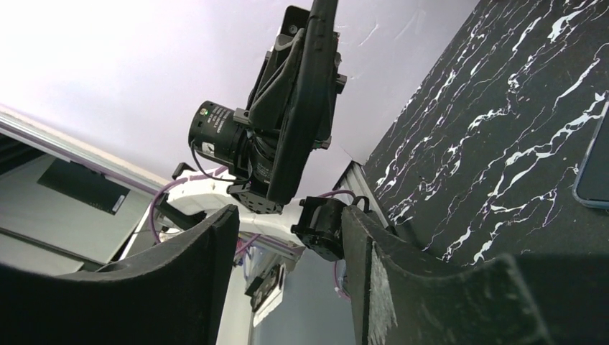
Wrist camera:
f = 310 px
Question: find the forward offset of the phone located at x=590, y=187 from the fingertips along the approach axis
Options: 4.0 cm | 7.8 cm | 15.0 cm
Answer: 7.8 cm

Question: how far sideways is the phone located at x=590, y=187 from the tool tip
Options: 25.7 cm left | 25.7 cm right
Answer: 25.7 cm right

